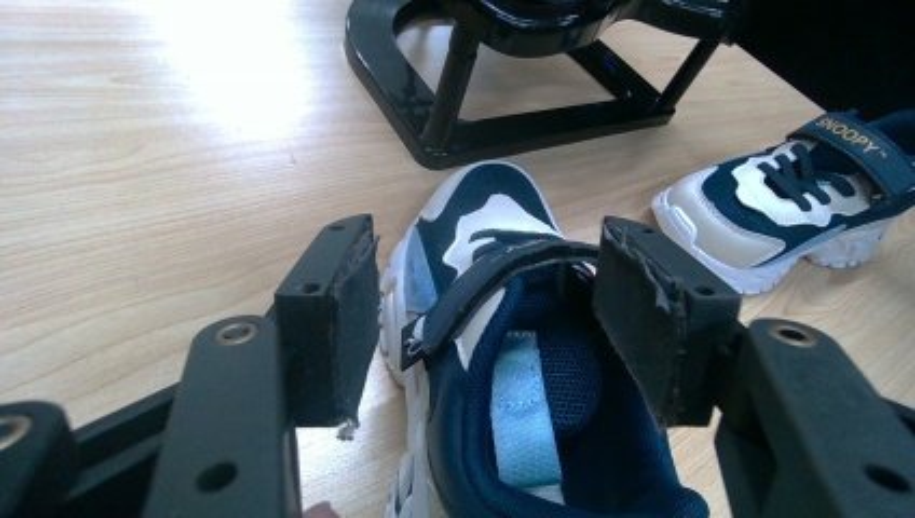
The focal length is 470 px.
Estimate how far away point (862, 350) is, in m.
0.311
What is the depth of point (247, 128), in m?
0.280
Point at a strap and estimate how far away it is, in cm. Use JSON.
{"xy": [436, 329], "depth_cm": 14.8}
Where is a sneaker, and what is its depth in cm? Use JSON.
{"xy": [799, 199], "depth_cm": 29.2}
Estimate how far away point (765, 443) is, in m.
0.064
